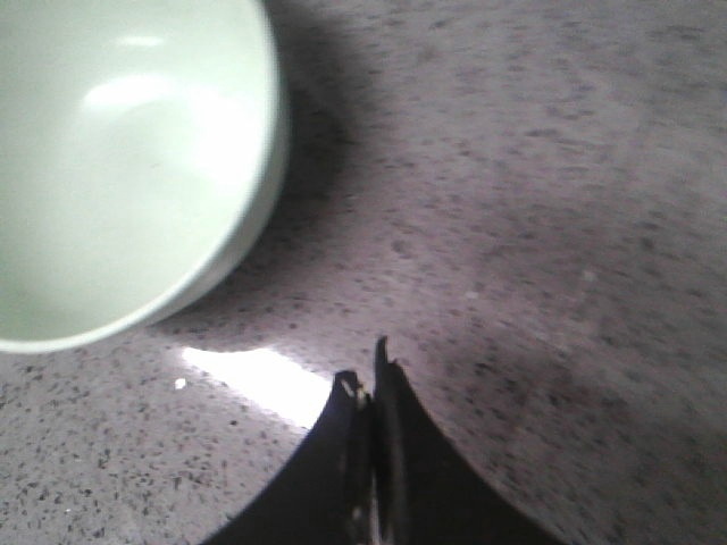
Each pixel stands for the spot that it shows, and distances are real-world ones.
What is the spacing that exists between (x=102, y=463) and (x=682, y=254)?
0.660 feet

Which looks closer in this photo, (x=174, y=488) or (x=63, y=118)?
(x=174, y=488)

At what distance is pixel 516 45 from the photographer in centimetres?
19.3

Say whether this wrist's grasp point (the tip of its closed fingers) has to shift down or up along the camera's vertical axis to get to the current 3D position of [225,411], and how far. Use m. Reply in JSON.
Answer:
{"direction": "down", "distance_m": 0.020}

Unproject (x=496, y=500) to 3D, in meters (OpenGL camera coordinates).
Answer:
(0.017, -0.029, -0.068)

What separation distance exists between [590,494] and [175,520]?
0.131m

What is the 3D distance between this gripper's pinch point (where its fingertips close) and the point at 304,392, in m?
0.073

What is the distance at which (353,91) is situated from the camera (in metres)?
0.201

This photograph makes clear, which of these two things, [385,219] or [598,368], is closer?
[598,368]

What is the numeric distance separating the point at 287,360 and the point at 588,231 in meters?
0.106

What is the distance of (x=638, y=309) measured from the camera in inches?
6.69

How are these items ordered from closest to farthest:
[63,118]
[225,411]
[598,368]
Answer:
1. [598,368]
2. [225,411]
3. [63,118]

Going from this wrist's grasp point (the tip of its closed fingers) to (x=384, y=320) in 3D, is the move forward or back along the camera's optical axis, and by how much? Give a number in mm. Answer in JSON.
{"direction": "forward", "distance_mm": 68}

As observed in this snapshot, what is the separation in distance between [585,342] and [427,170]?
0.074 meters

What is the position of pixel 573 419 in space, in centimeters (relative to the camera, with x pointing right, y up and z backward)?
(6.4, -4.8, -16.8)

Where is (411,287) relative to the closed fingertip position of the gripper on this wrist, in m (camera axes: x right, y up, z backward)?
(0.014, 0.022, -0.068)

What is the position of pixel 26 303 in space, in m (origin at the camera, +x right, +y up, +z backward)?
(-0.102, -0.014, -0.173)

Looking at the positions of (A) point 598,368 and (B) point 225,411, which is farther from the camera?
(B) point 225,411

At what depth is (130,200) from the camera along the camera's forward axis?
0.208 m

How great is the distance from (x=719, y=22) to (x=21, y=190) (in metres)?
0.243

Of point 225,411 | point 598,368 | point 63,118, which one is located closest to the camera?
point 598,368

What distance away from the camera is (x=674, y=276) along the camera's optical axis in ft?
0.557

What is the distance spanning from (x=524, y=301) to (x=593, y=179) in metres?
0.045

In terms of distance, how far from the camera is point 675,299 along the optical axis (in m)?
0.169

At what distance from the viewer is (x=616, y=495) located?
0.532ft

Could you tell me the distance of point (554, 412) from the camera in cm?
16.9

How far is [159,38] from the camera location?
20.0 cm
